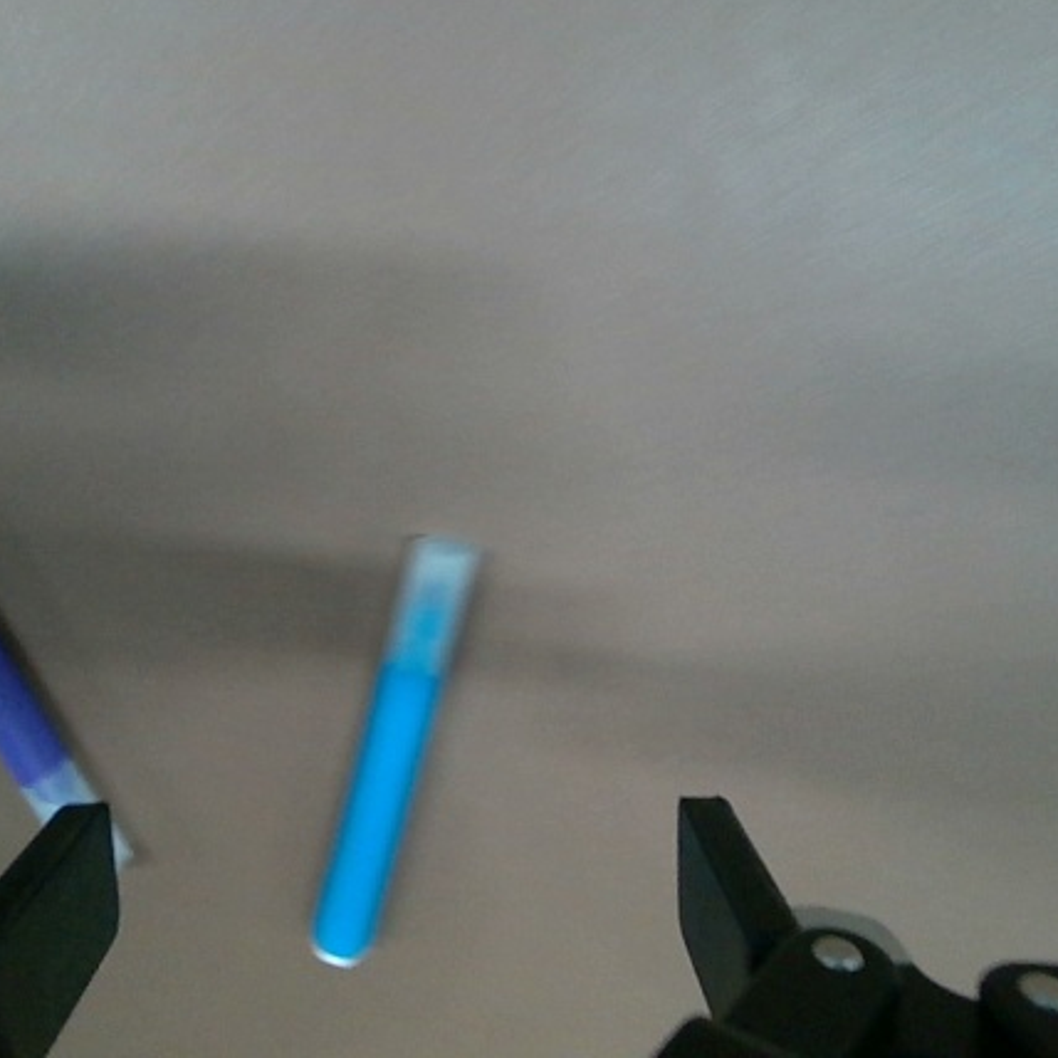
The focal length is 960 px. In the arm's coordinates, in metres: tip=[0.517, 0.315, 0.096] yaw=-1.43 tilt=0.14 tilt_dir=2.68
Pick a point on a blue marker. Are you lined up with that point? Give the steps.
Blue marker: pixel (441, 564)
Going straight down, the gripper lands at: (444, 610)
Error right in the picture ≈ -0.001 m
Error up in the picture ≈ 0.012 m
Picture right, in the arm's axes = (cos(yaw), sin(yaw)) = (cos(-1.43), sin(-1.43)) = (0.140, -0.990)
Picture up, in the arm's axes = (-sin(yaw), cos(yaw)) = (0.990, 0.140)
Move = error right × picture right + error up × picture up = -0.001 × (0.140, -0.990) + 0.012 × (0.990, 0.140) = (0.012, 0.003) m
New position = tip + move = (0.517, 0.315) + (0.012, 0.003) = (0.529, 0.318) m
Distance to move = √(0.012² + 0.003²) = 0.012 m
Lined up (within 0.02 m)? 0.012 < 0.02, so yes
